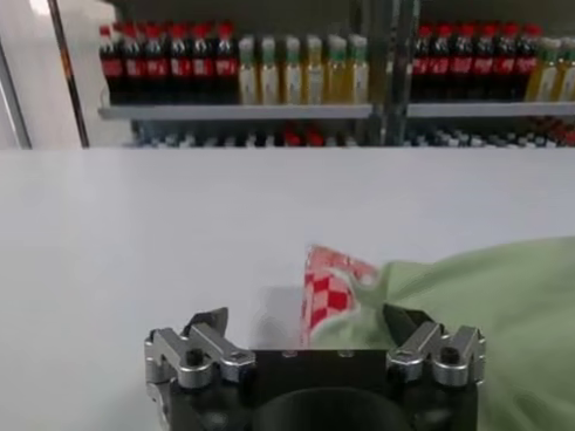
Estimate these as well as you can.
> Assess if the shirt at pixel (543, 316) is at a larger distance from the camera than the surface at (274, 127).
A. Yes
B. No
B. No
> What depth does the camera see the surface at (150, 164) at?
A. 54.7cm
B. 88.2cm
A. 54.7cm
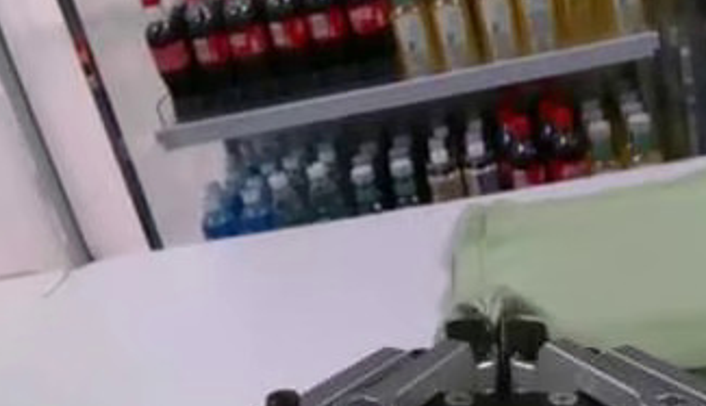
> Assess if the surface at (681, 174) is at a larger distance from the camera than the surface at (472, 5).
A. No
B. Yes
A. No
> What depth does the camera see the surface at (296, 7) at?
A. 268.8cm
B. 121.6cm
C. 180.8cm
D. 399.7cm
B. 121.6cm
